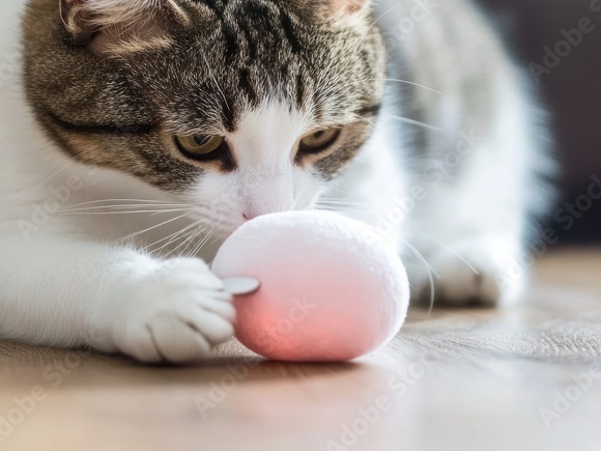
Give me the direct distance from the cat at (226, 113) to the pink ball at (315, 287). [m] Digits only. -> 0.067
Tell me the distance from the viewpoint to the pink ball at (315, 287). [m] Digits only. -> 0.400
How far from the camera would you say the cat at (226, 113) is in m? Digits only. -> 0.432
